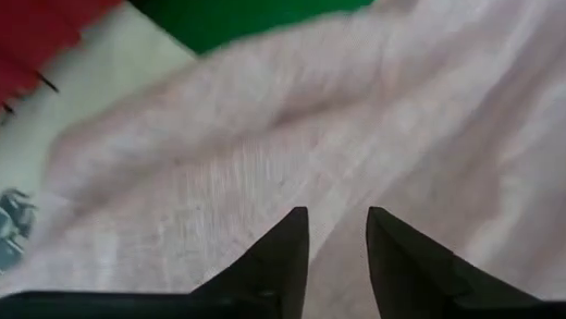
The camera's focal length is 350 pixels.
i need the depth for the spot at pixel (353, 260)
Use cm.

17.0 centimeters

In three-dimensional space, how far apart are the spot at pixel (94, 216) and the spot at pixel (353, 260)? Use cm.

11.8 centimeters

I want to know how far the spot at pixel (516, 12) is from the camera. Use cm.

18.7 centimeters

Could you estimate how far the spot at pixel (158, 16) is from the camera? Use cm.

21.4 centimeters

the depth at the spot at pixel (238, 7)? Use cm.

21.3 centimeters

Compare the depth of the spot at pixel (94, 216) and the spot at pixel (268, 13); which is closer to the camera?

the spot at pixel (94, 216)

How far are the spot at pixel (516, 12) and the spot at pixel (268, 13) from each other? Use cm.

13.9 centimeters

